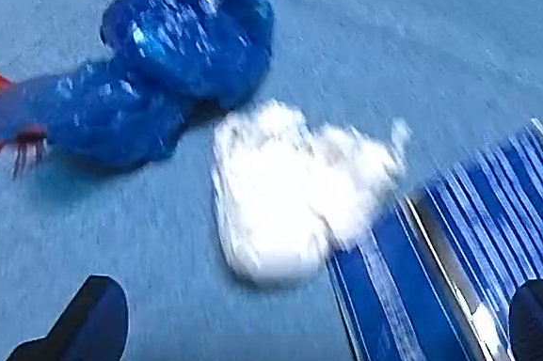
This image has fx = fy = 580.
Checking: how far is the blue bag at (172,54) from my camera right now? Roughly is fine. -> Roughly 21 cm.
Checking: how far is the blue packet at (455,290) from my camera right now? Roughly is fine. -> Roughly 16 cm.
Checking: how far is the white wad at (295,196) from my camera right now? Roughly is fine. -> Roughly 18 cm.
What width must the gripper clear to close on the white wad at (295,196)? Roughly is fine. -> 5 cm, roughly.
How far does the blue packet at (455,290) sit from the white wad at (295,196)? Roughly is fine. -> That's roughly 6 cm.
